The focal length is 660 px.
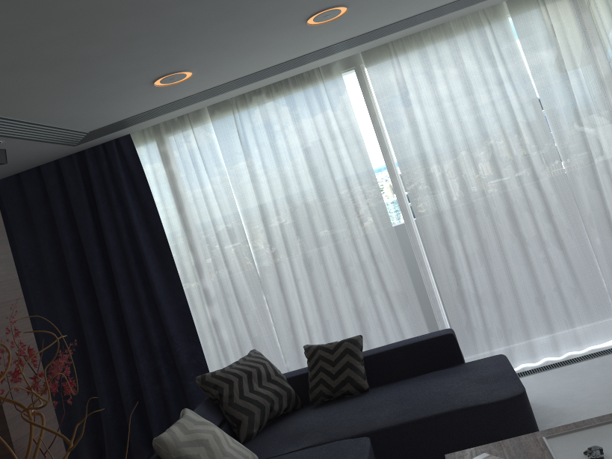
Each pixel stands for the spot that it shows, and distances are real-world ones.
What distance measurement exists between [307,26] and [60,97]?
1484mm

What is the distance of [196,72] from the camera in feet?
13.2

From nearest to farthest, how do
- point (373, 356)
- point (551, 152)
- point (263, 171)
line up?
point (373, 356), point (551, 152), point (263, 171)

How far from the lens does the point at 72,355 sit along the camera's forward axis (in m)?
5.38

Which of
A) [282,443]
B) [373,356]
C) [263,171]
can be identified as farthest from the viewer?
[263,171]

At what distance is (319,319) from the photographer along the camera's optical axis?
513 centimetres

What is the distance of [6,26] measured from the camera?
8.34 feet

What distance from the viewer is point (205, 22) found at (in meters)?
3.19

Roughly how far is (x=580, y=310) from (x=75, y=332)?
3.88m

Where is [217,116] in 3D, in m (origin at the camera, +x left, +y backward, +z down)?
(0.70, -5.19, -0.89)

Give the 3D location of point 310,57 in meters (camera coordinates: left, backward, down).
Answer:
(-0.03, -4.55, -1.20)

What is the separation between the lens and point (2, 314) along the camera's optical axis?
392cm

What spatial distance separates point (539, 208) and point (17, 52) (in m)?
3.63

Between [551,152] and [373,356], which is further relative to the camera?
[551,152]

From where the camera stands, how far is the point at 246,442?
4.06 m

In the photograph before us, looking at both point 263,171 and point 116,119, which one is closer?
point 116,119

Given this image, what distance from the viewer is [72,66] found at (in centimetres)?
323

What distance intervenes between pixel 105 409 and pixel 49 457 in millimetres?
1335

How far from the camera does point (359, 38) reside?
443 cm

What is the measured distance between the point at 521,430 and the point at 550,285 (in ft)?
5.31

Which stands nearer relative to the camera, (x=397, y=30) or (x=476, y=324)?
(x=397, y=30)

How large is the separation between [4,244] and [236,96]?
6.70 feet

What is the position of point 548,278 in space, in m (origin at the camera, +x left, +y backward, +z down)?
(-1.74, -4.84, 0.35)
